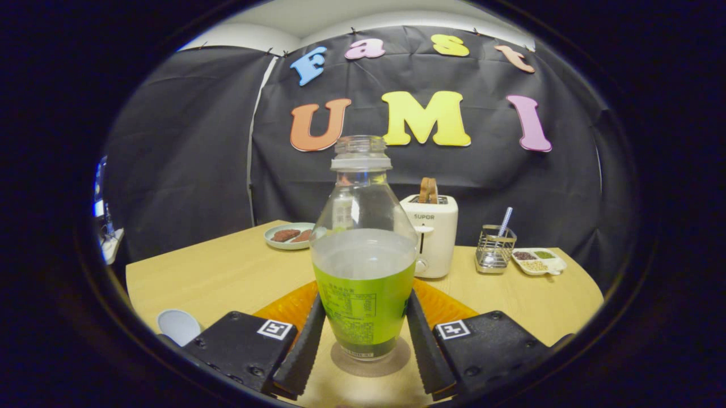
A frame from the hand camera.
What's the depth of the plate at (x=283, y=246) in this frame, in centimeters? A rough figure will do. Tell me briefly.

Maybe 45cm.

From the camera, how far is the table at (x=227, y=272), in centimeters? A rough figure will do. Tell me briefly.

29cm.

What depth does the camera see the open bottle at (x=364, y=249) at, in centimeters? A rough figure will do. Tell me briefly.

9cm from the camera.

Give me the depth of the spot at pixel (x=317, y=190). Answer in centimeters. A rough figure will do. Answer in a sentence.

The camera is 74cm from the spot at pixel (x=317, y=190).

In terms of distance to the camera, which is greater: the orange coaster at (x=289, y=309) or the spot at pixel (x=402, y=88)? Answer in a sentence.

My answer is the spot at pixel (x=402, y=88).

